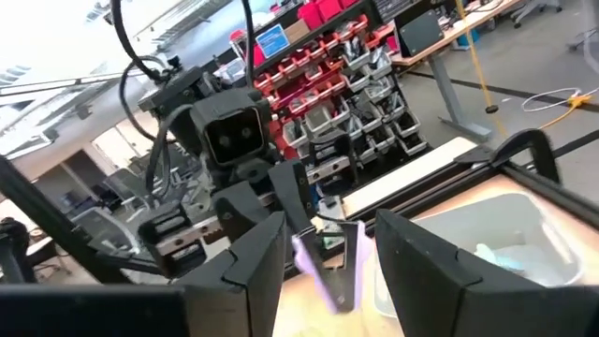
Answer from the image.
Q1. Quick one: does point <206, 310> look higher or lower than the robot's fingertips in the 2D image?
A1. Lower

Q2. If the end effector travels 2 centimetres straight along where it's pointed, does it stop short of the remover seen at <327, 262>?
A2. Yes

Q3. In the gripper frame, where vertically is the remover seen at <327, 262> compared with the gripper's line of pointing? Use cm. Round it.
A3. 6 centimetres down

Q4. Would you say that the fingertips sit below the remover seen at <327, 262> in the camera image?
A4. No

